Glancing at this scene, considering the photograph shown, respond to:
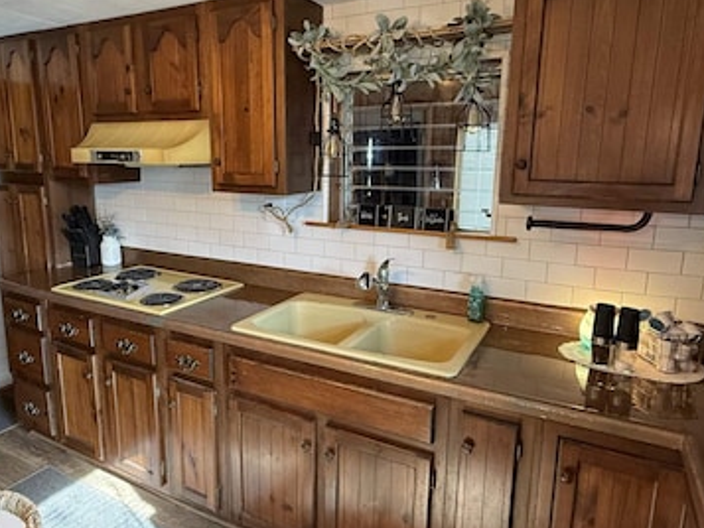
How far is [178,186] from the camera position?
2.77 metres

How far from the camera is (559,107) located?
5.34 feet

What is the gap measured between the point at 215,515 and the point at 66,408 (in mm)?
1012

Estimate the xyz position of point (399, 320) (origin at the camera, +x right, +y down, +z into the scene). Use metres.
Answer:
(0.18, 0.23, 2.15)

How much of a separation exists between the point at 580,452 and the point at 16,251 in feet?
10.5

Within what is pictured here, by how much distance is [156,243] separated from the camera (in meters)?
2.92

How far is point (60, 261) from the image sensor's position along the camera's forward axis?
118 inches

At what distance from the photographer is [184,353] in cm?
208

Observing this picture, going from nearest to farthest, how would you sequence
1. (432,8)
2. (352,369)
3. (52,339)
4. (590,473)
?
1. (590,473)
2. (352,369)
3. (432,8)
4. (52,339)

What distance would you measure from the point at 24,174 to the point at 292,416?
2328 mm

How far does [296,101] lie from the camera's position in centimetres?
215

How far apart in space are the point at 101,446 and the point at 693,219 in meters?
2.68

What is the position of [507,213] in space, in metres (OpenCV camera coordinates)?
(0.60, -0.20, 2.04)

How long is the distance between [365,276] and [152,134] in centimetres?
122

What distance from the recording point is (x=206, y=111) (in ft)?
7.35

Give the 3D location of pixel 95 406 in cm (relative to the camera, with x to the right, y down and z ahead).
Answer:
(-127, 70, 242)

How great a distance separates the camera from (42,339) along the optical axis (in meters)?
2.55

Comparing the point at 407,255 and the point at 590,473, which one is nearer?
the point at 590,473

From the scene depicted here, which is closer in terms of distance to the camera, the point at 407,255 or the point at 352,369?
the point at 352,369

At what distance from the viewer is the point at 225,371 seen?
200 centimetres

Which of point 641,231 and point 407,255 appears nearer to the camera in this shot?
point 641,231

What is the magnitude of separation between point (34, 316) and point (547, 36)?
265 centimetres

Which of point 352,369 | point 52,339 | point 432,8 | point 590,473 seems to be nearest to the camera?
point 590,473
